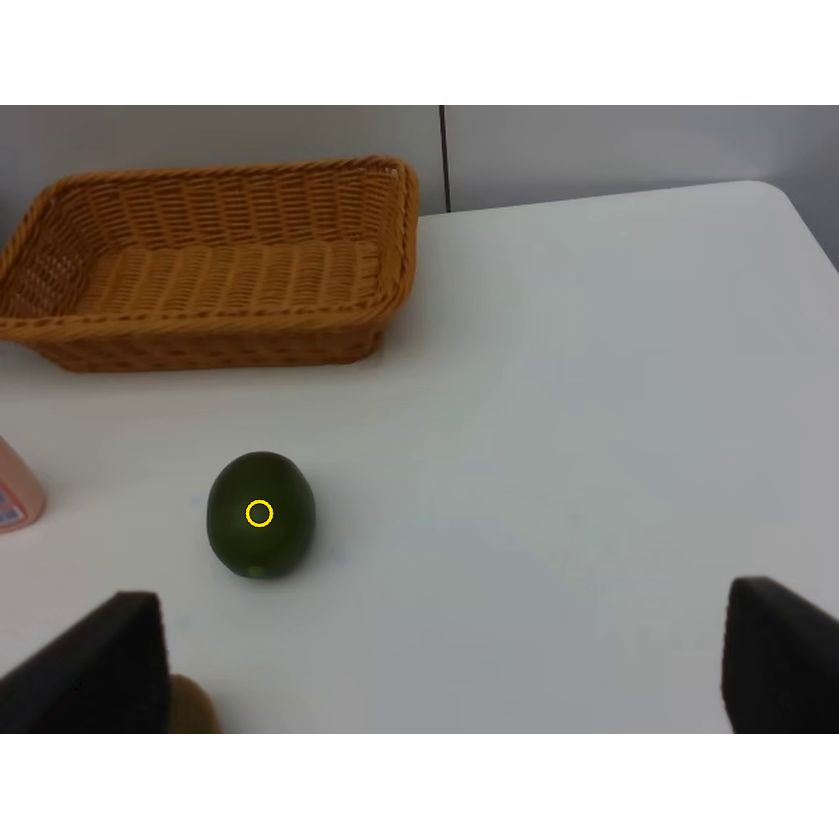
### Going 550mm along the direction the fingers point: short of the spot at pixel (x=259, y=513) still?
no

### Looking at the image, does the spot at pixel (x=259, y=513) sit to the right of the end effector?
no

